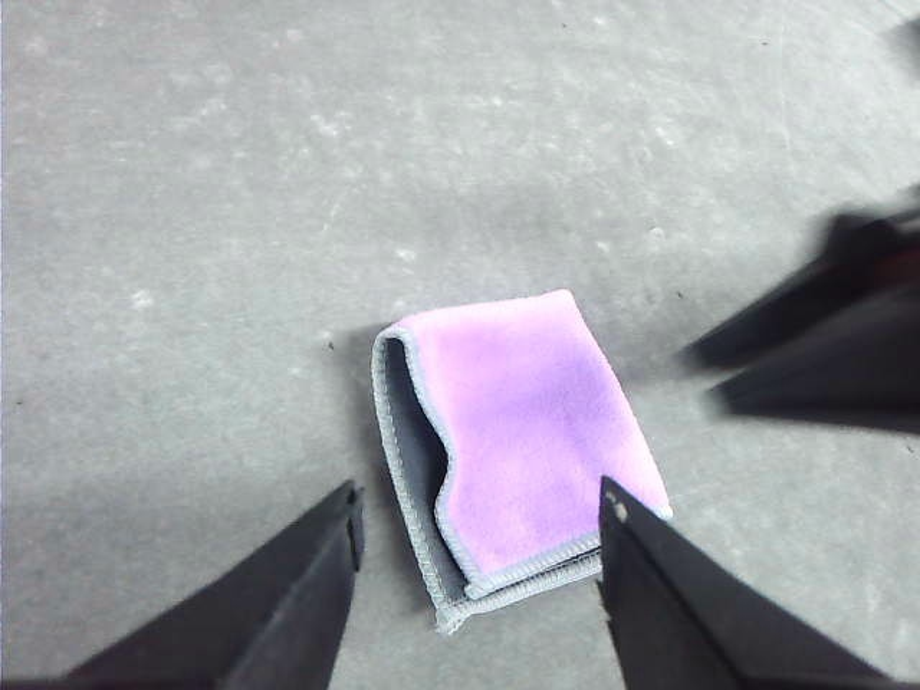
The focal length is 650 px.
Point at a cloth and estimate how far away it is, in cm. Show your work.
Location: (506, 417)
Endpoints: (452, 308), (562, 582)
Apparent span = √((562 − 452)² + (582 − 308)²) = 295 px
Physical span ≈ 12.7 cm
Distance from the camera = focal length × physical span ÷ apparent span = 650 × 12.7 ÷ 295 = 28.0 cm
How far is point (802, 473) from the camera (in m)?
0.368
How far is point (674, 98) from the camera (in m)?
0.514
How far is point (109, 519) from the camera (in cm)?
23.8
